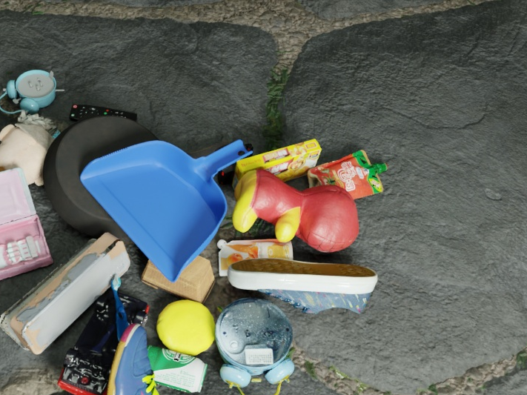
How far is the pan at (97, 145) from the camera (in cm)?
117.3
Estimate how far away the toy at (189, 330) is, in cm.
105.5
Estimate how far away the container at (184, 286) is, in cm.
109.1
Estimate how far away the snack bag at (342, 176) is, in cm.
121.6
